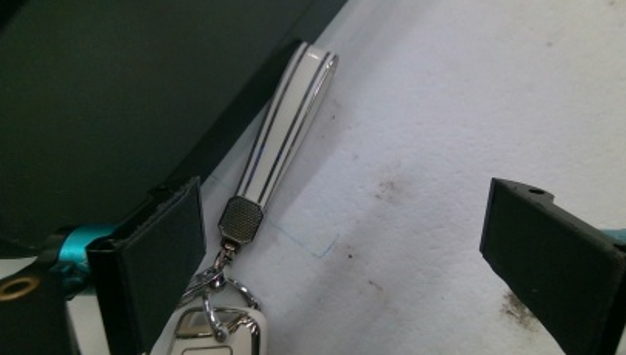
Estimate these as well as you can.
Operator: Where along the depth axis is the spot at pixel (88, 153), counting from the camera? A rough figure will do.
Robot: 153 mm.
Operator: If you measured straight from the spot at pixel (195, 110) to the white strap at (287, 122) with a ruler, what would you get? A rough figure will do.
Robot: 49 mm.
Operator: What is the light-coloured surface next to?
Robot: It is next to a large dark object at the upper left.
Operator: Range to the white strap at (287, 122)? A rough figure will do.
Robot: 138 mm.
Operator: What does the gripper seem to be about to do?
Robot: Pick up the keychain
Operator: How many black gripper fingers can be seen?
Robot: Two
